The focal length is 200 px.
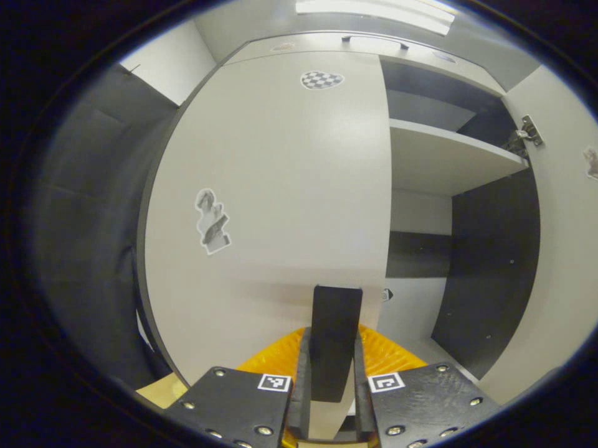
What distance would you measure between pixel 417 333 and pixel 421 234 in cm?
18.7

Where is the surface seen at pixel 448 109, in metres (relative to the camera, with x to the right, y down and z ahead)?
(0.164, -0.155, 0.143)

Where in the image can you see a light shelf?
(448, 155)

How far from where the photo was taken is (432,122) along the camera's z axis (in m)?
0.15

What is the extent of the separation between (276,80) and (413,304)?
34.9 cm

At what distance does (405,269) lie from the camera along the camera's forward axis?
0.25 m

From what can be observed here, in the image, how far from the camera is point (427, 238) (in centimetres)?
24.3

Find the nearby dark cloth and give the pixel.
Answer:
(93, 249)

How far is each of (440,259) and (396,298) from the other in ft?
0.31

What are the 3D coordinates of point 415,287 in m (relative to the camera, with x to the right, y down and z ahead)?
(0.168, 0.108, 0.244)

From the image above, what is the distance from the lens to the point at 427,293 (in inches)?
9.38

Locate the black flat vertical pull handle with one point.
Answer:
(335, 343)

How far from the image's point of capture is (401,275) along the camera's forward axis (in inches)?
9.85

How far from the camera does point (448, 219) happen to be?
0.24 meters

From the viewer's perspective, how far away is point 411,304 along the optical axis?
0.24 m

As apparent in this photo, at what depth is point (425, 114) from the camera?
0.15m
